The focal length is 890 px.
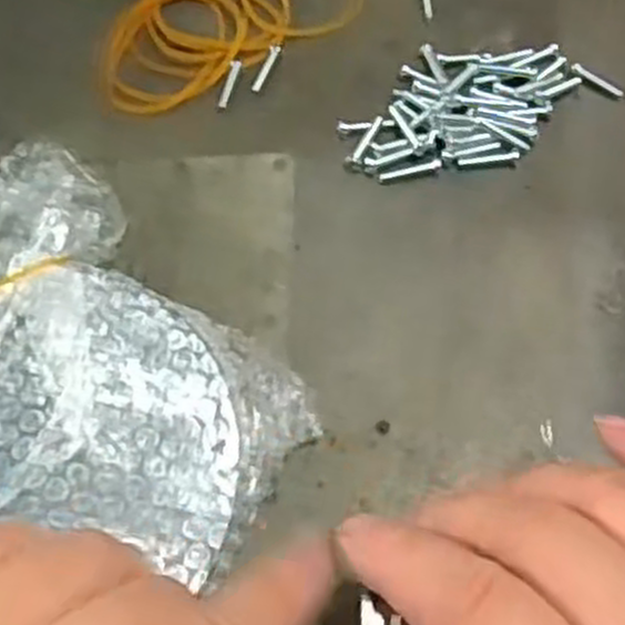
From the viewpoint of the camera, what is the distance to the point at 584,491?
207 mm

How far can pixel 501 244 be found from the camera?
11.90 inches

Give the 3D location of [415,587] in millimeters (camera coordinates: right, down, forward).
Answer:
(22, 57, 191)

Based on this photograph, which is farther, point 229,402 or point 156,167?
point 156,167

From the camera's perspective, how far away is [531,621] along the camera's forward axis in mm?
179

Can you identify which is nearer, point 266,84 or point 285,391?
point 285,391

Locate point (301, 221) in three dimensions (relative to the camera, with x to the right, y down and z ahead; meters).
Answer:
(-0.003, -0.032, 0.308)

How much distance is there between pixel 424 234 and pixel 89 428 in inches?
5.00

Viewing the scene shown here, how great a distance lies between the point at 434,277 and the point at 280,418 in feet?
0.241

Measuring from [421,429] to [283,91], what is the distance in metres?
0.140

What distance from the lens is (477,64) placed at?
13.06 inches

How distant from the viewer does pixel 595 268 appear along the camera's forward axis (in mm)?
292

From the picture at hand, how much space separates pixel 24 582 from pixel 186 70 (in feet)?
0.667

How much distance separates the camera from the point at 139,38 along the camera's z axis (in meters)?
0.352

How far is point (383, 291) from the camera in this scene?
299 millimetres

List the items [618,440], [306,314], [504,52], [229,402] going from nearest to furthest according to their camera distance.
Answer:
[618,440]
[229,402]
[306,314]
[504,52]

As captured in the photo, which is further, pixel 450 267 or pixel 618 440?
pixel 450 267

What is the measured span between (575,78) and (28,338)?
0.702 ft

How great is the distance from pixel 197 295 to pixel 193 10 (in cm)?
13.0

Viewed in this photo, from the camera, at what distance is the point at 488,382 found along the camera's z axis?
0.926 feet

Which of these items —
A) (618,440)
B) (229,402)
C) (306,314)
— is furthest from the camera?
(306,314)

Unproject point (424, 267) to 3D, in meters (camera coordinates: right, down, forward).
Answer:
(0.039, -0.016, 0.302)

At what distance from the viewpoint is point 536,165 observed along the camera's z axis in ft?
1.025
